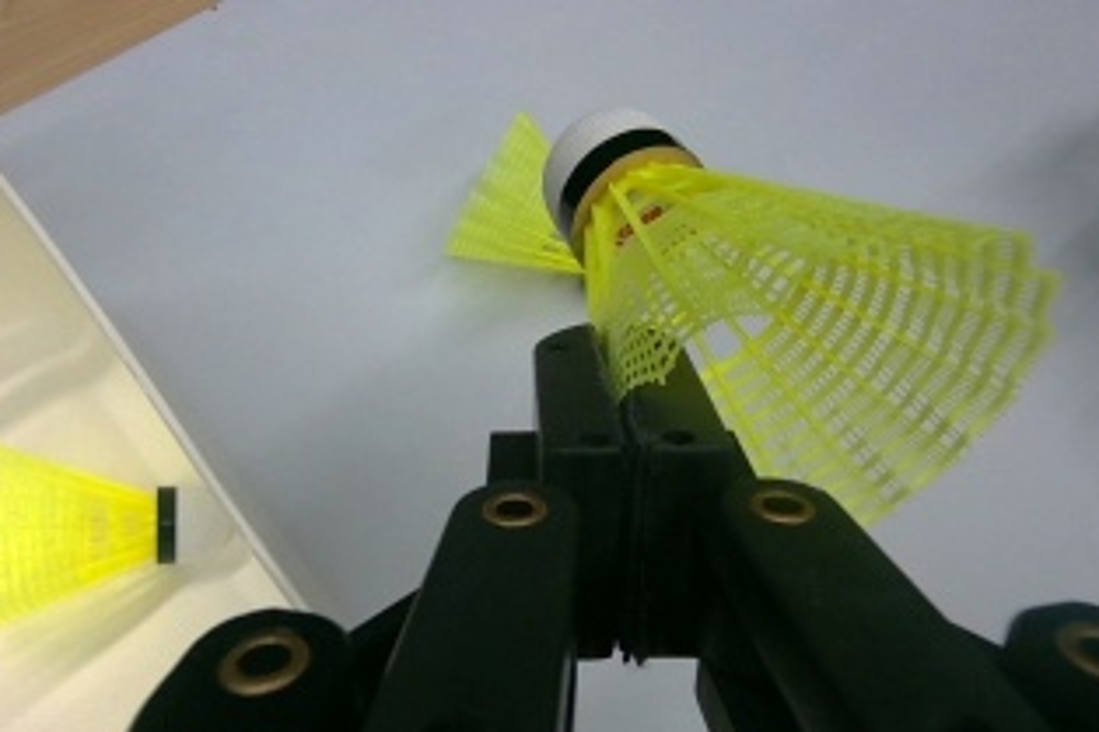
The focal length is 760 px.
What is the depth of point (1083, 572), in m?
0.297
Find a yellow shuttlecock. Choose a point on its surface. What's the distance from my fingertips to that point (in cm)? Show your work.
Where the fingertips would meet: pixel (583, 387), depth ≈ 10.8 cm
Yellow shuttlecock: pixel (505, 232), depth ≈ 29.5 cm
Ahead = object depth − fingertip depth = 29.5 − 10.8 = 18.7 cm
Right of the fingertips ≈ -2.2 cm
Down from the fingertips ≈ -6.8 cm
Straight-line distance = √(ahead² + right² + down²) = √(18.7² + (-2.2)² + (-6.8)²) = 20.0 cm
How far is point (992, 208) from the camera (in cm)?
36.7
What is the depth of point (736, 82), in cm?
38.7
